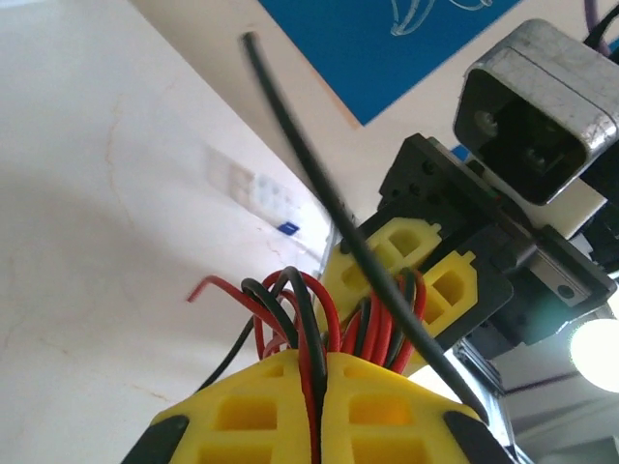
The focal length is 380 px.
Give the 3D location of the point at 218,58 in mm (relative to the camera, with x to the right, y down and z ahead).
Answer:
(-152, -286, 626)

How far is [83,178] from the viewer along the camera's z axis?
0.34 meters

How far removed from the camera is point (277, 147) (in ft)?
2.28

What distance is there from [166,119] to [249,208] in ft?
0.49

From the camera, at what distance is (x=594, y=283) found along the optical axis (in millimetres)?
141

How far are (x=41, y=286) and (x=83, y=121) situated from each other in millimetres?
185

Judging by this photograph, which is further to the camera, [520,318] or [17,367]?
[17,367]

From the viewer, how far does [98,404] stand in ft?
0.86

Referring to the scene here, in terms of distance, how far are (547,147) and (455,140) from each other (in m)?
0.57

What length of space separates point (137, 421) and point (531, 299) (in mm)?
271

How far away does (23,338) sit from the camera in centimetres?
24.9

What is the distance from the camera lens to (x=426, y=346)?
0.325ft

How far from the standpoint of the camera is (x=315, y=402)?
0.07 metres

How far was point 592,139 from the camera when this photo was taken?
0.10 meters

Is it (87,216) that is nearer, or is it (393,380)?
(393,380)

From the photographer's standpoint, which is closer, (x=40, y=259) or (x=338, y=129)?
(x=40, y=259)

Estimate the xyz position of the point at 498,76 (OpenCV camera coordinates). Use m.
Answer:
(0.051, -0.042, 0.103)
